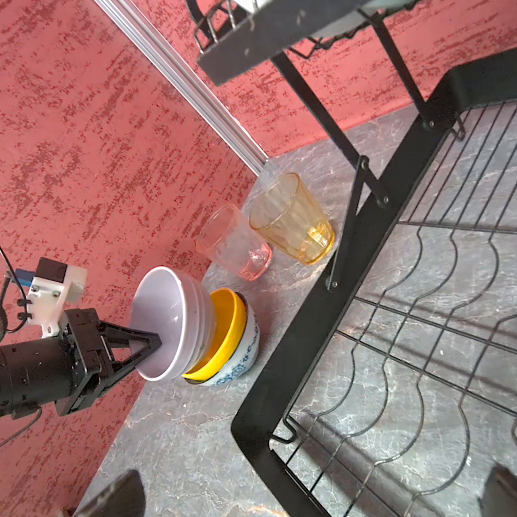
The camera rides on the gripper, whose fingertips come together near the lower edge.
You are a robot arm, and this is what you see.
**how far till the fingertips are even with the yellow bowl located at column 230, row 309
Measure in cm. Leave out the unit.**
30.1

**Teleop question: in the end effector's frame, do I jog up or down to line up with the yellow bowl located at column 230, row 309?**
down

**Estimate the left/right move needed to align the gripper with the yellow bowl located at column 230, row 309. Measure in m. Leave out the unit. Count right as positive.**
-0.089

